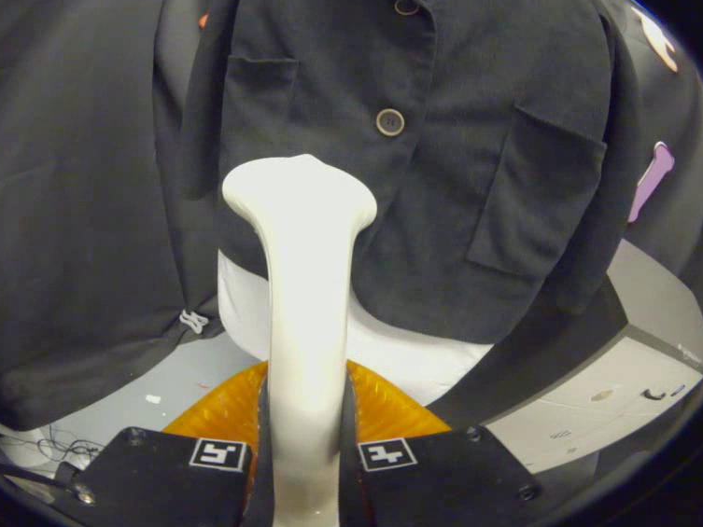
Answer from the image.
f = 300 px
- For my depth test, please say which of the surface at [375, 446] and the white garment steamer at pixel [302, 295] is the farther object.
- That would be the white garment steamer at pixel [302, 295].
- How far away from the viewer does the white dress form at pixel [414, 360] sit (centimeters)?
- Roughly 28.4 cm.
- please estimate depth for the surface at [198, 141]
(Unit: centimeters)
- 26.9 cm from the camera.
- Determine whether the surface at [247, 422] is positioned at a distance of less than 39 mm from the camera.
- no
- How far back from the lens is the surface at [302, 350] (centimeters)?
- Maybe 10.9 cm.
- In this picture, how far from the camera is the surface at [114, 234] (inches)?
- The surface at [114, 234] sits about 25.4 in away.
